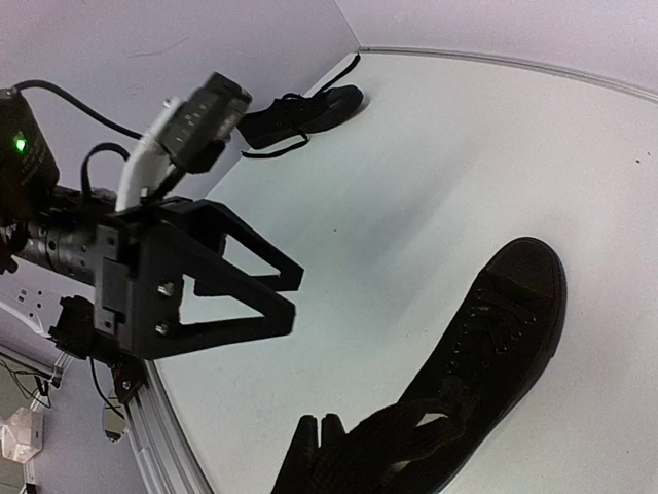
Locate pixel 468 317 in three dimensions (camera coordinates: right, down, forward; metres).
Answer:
(0.116, 0.055, 0.261)

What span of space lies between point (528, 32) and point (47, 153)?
60.2cm

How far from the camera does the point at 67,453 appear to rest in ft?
1.580

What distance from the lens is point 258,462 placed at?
325mm

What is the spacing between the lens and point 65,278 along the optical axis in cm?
59.4

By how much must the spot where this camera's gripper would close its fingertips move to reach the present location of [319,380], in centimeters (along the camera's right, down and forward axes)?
(-0.5, 8.4, 25.3)

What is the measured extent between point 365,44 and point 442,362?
2.466ft

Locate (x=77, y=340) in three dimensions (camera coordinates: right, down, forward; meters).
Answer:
(-0.362, 0.137, 0.429)

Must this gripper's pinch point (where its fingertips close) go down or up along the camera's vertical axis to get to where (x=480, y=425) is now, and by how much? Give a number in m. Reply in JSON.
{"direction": "down", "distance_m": 0.078}

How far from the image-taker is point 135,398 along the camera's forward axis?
45.8 cm

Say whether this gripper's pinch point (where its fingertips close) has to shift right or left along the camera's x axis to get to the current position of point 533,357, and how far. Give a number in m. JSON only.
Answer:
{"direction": "right", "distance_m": 0.158}

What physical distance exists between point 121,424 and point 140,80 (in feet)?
1.897

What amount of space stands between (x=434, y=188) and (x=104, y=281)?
0.358 metres

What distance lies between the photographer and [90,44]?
0.448 metres

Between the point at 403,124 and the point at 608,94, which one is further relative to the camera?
the point at 403,124

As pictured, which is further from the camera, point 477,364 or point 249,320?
point 477,364

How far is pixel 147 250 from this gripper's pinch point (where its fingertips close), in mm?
106

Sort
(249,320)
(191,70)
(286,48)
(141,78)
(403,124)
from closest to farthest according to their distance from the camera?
(249,320) → (403,124) → (141,78) → (191,70) → (286,48)

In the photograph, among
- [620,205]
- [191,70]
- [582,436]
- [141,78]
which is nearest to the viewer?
[582,436]

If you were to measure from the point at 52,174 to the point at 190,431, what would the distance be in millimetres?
358

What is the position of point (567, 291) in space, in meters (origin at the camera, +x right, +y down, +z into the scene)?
(0.218, 0.039, 0.262)

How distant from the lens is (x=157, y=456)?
1.240ft

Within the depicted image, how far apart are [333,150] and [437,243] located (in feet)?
0.835

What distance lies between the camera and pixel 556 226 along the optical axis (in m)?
0.297

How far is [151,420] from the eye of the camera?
0.418m

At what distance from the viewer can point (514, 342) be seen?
0.235m

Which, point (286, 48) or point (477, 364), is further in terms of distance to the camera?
point (286, 48)
